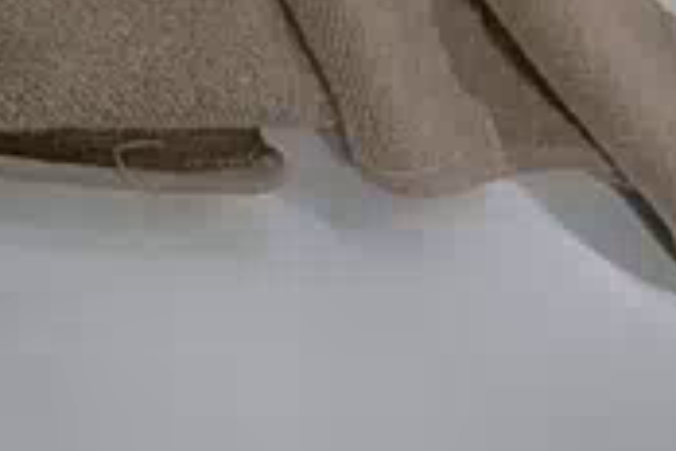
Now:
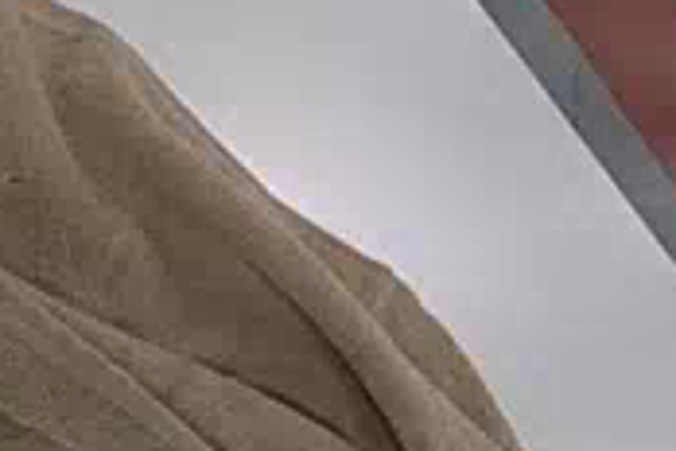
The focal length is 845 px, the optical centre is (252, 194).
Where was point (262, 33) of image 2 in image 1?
out of view
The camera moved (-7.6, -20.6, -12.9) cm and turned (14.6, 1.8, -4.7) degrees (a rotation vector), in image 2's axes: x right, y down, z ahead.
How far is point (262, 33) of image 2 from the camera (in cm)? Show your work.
Match in image 1: out of view, so can't triangulate
Depth ~ 43.8 cm
